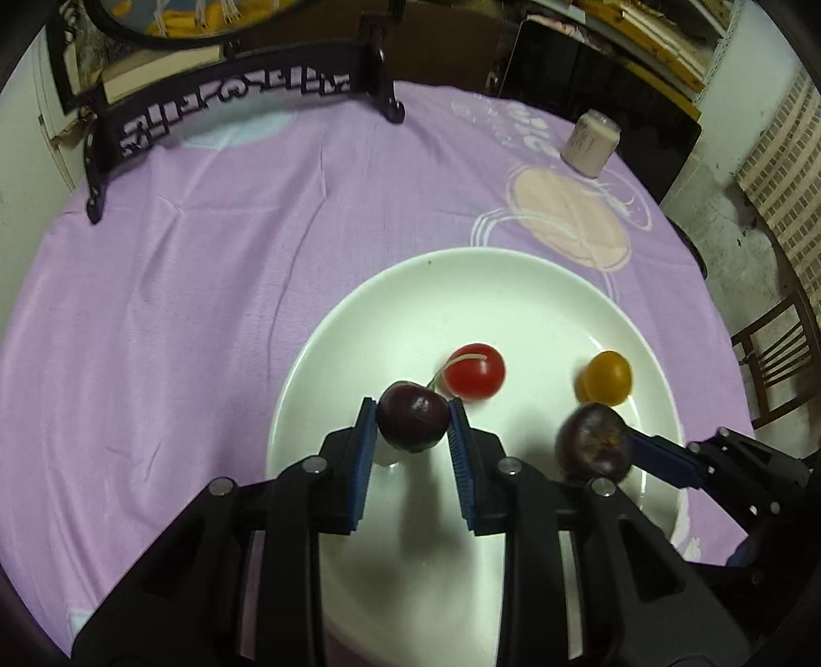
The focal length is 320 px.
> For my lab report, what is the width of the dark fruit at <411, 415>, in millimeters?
Around 26 mm
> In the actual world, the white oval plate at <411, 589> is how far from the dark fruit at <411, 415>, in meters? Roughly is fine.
Around 0.10 m
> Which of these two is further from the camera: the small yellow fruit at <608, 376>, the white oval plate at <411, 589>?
The small yellow fruit
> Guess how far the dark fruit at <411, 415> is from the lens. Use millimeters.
Around 104 mm
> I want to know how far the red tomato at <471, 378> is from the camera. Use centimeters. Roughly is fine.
Around 15 cm
